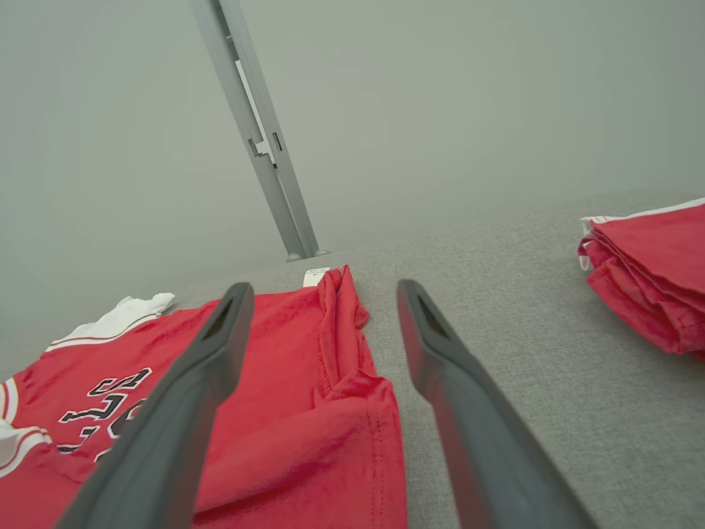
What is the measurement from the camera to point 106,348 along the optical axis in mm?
384

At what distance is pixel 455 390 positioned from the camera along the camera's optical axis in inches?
3.00

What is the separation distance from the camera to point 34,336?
505 mm

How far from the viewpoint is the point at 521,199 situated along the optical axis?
29.36 inches

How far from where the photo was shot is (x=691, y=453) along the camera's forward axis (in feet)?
0.621

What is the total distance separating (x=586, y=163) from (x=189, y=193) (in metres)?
0.791

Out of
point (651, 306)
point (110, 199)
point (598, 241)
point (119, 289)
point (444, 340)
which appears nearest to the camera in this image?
point (444, 340)

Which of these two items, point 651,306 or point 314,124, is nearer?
point 651,306

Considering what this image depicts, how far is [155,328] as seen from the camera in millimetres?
390

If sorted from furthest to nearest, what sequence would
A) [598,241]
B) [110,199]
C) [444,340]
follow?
[110,199] > [598,241] > [444,340]

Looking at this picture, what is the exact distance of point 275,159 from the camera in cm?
71.6

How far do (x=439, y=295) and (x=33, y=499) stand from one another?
1.147 feet

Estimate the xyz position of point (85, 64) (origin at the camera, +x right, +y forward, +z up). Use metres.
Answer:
(-0.516, 0.634, 0.391)

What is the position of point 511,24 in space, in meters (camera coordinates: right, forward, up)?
(0.258, 0.604, 0.390)

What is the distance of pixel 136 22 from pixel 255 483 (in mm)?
772

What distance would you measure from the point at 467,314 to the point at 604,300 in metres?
0.092

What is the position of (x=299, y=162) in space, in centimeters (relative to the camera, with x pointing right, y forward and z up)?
(-10.4, 71.7, 20.5)

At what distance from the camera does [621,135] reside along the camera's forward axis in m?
0.686

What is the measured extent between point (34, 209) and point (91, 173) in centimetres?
20.4

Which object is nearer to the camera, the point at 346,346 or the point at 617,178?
the point at 346,346

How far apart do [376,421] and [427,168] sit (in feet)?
1.954

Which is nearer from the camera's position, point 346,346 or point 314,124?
point 346,346

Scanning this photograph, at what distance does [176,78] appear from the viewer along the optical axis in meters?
0.649
